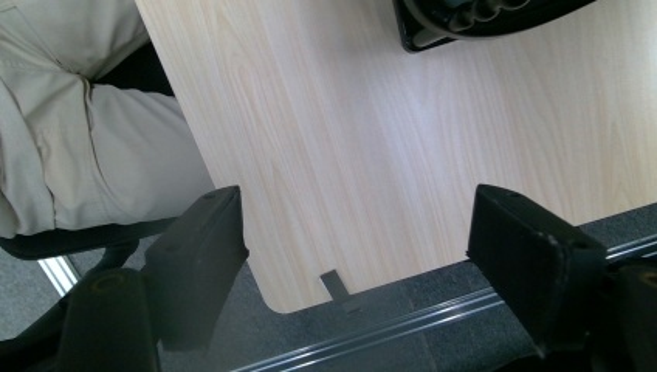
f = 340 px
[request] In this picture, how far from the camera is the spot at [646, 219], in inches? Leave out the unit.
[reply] 45.5
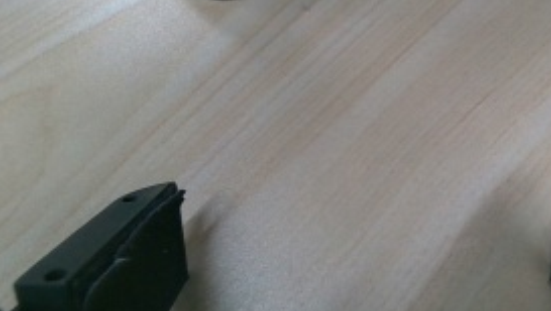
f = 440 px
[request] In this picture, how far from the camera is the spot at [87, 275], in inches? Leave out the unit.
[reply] 2.5
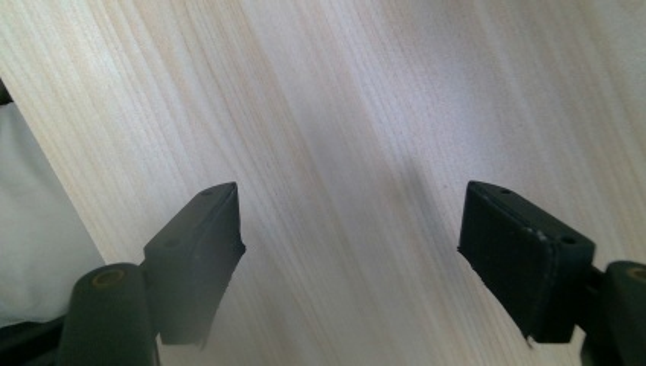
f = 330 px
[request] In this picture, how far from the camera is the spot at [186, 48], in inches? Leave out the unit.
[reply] 5.3
